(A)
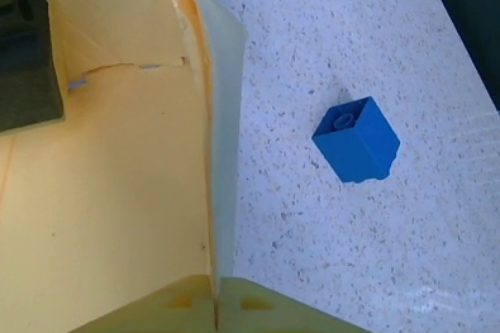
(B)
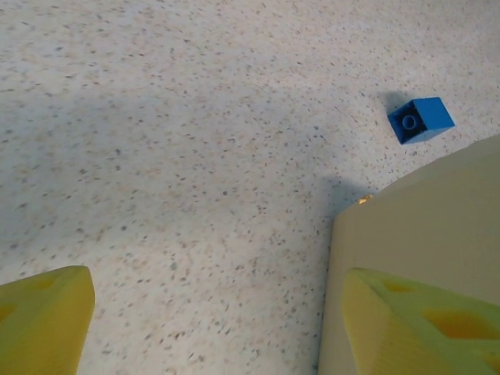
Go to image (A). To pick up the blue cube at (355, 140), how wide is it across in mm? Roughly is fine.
44 mm wide.

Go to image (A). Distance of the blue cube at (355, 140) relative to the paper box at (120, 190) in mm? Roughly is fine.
Straight line: 188 mm.

